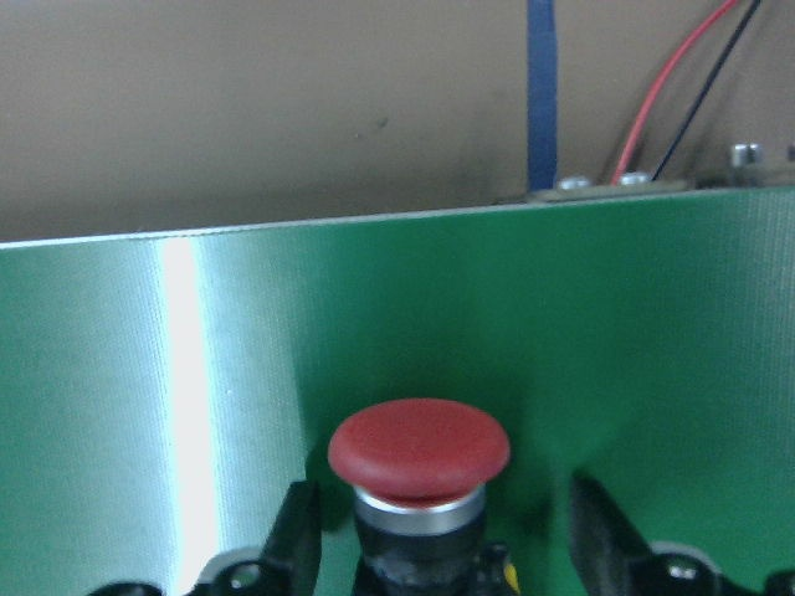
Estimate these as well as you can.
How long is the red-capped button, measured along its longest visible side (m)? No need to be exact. Roughly 0.04 metres.
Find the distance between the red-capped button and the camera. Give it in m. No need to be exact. Roughly 0.12 metres.
